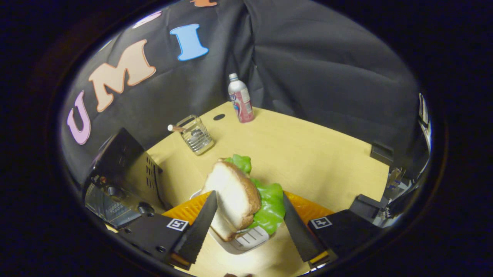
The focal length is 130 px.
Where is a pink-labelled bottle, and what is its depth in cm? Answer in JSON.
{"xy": [240, 98], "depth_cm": 38.9}
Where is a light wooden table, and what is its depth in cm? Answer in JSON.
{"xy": [316, 154], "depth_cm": 26.4}
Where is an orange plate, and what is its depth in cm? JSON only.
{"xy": [308, 210], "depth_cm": 8.8}
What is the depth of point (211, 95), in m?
0.652
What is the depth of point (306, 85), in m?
0.610
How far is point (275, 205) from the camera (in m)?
0.117
